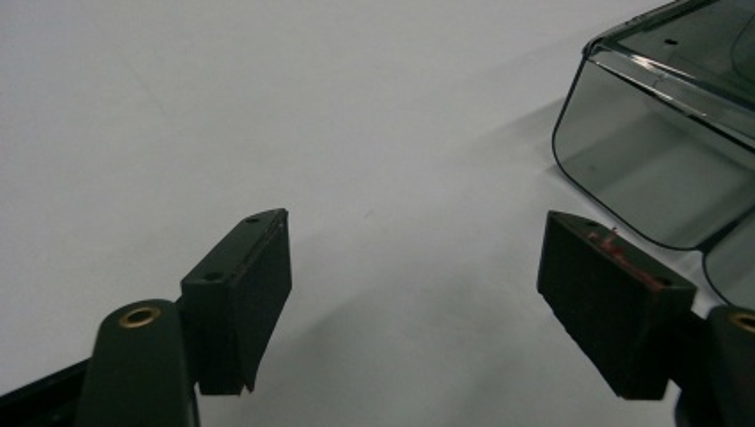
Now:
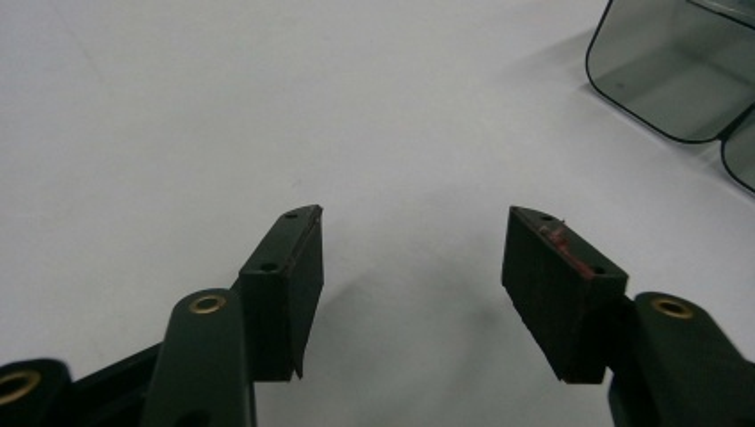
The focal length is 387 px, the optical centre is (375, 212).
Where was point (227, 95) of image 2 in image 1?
[287, 125]
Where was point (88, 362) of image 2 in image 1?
hidden
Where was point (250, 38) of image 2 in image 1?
[302, 68]
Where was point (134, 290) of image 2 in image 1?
hidden
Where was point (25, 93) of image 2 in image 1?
[91, 126]
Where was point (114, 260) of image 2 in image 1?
hidden
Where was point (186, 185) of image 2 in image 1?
hidden
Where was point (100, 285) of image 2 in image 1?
hidden
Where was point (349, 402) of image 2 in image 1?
out of view
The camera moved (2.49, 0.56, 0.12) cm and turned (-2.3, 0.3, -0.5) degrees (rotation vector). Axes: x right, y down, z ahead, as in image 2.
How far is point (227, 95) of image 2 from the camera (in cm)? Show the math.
Same point in image 1: (287, 125)
Lens distortion: small
Corrected for the turn = (287, 125) rotated by (2.3, -0.3, 0.5) degrees = (285, 108)
Disparity in x = 285 - 227 = 58 px
Pixels from centre = 285 - 375 = -90 px
Depth = (focal length × move right - pixels from centre × move ahead) / disparity = (387 × 2.49 - (-90) × 0.12) / 58 = (963.63 - (-10.8)) / 58 = 974.43 / 58 = 16.8 cm
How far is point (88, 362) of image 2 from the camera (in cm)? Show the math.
Same point in image 1: hidden, so can't triangulate
Estimated depth ≈ 10.2 cm
